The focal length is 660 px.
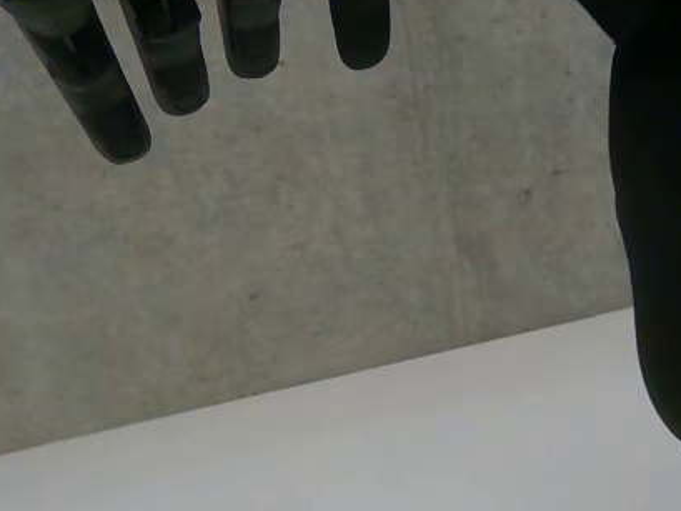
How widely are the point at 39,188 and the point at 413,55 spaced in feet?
1.250

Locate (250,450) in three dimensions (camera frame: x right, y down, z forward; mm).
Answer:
(-73, 158, 524)

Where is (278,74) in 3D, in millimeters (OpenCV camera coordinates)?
(-58, -174, 654)

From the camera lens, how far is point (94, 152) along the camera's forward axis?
63.4cm

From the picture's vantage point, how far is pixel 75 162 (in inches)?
24.86

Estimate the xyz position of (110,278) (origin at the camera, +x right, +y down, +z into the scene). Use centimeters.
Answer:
(-22.0, 2.3, 64.3)

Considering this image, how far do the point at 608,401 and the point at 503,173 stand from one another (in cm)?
30.3

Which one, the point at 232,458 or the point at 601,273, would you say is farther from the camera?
the point at 601,273

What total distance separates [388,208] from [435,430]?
266 mm

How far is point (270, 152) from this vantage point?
658 millimetres

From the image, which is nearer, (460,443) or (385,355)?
(460,443)

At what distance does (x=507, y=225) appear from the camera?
703 millimetres

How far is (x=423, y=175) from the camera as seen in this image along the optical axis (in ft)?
2.245

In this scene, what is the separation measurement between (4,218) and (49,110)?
10.7cm

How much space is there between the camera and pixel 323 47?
65.8cm

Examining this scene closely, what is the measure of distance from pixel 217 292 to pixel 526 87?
1.266 feet

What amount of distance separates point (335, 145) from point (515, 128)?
0.194 metres

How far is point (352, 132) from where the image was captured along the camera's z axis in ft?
2.196

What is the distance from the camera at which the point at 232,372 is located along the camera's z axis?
2.185ft

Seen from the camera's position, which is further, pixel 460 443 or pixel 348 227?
pixel 348 227

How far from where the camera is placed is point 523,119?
69.7cm
